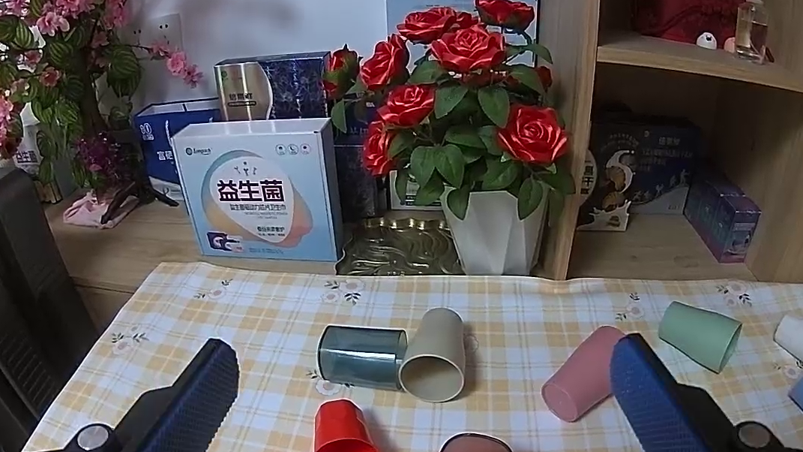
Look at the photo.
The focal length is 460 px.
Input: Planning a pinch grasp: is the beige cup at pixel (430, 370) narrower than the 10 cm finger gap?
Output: Yes.
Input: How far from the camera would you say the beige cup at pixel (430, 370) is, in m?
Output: It's roughly 0.524 m from the lens.
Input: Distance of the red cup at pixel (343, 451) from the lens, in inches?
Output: The red cup at pixel (343, 451) sits about 16.6 in away.
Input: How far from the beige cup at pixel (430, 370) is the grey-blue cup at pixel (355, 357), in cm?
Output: 9.5 cm
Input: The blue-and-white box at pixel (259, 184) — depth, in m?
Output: Approximately 0.729 m.
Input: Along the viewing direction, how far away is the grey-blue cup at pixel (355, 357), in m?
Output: Its depth is about 0.491 m.
